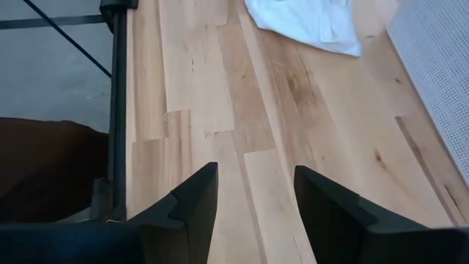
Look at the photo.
Q: left or right of the gripper, the white cloth located at 315,21? Answer in a sentence.
A: To bring the tool in line with the white cloth located at 315,21, nudge it right.
Q: How far above or below the gripper's pointing line is the white cloth located at 315,21 in the wrist camera image? Answer in a sentence.
A: For the arm to point straight at the white cloth located at 315,21, its up/down shift in the gripper's own frame is 9.0 cm up.
